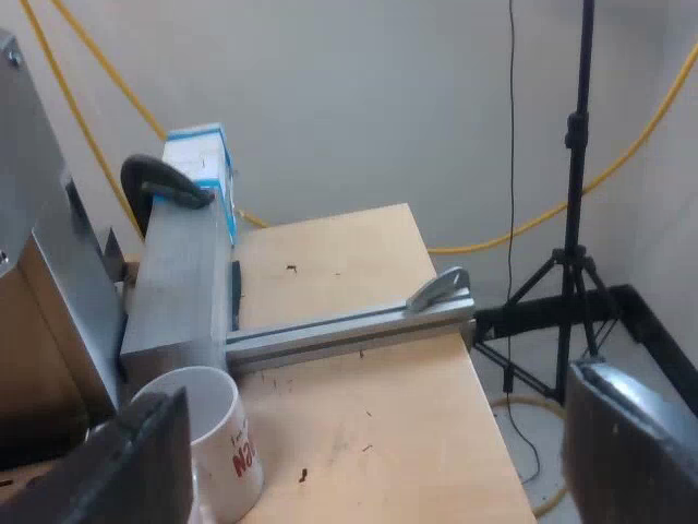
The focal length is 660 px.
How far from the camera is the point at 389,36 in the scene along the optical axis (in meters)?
1.210

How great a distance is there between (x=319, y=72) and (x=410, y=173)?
0.933 ft

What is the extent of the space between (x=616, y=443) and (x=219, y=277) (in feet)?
2.006

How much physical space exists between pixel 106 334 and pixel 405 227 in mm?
390

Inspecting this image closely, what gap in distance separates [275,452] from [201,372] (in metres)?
0.099

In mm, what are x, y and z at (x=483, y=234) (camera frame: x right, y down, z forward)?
(277, -89, 1477)

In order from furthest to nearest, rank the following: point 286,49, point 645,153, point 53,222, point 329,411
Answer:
point 645,153 > point 286,49 > point 329,411 > point 53,222

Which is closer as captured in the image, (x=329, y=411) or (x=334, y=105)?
(x=329, y=411)

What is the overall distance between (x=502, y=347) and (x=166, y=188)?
1036 millimetres

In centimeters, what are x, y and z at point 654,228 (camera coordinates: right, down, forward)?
(62.9, -9.7, 142.9)

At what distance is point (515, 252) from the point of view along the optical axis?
4.957 ft

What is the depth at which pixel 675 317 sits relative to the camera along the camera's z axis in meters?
1.433

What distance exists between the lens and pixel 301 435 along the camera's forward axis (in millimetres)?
567

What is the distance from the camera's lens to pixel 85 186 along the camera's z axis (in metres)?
1.274

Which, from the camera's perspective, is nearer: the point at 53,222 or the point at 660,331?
the point at 53,222

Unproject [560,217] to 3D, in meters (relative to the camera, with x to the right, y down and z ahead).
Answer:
(0.441, -0.124, 1.469)

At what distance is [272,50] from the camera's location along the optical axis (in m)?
1.199

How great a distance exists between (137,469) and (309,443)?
485 mm

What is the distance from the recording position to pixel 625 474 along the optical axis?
0.299 ft

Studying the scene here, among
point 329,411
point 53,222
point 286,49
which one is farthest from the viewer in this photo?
point 286,49

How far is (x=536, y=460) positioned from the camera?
1.332 meters

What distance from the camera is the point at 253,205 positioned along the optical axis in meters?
1.389
